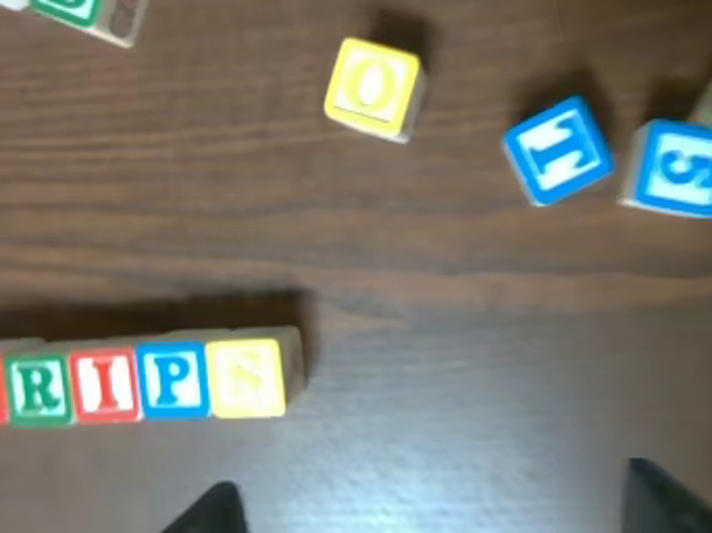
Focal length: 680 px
Can you tell me if the red-faced cube near (103, 373) is right or left of the yellow cube near (246, 386) in this shot?
[A] right [B] left
-> [B]
Is the yellow cube near (246, 386) thinner than 6cm in width?
[A] No [B] Yes
-> [B]
